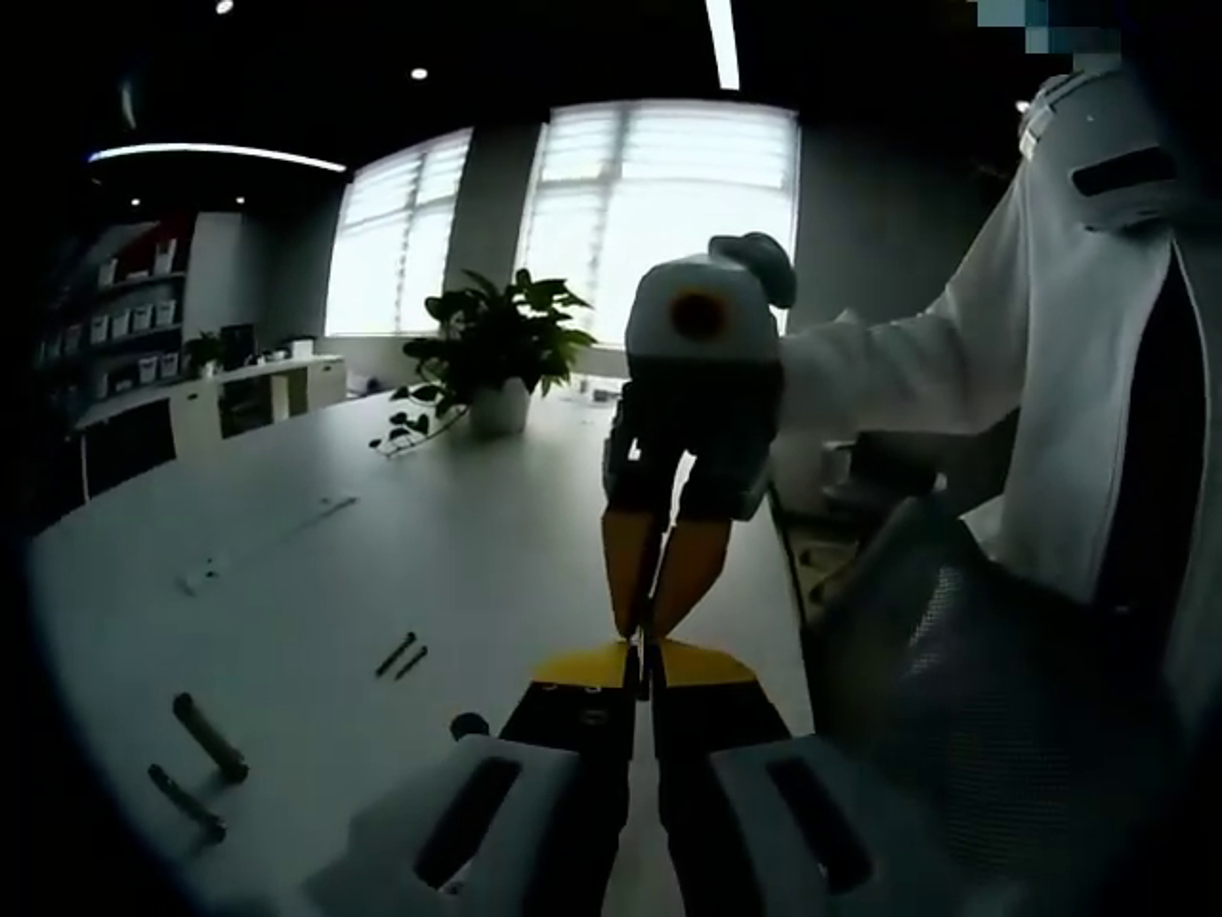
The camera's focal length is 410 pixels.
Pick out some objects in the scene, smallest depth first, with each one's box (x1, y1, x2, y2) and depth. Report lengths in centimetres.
- small black round part: [451, 713, 491, 741]; 15.0 cm
- small black round part: [670, 292, 726, 342]; 17.2 cm
- green potted plant: [370, 269, 594, 453]; 74.4 cm
- white window blind: [519, 101, 800, 346]; 217.8 cm
- white window blind: [325, 130, 472, 336]; 254.9 cm

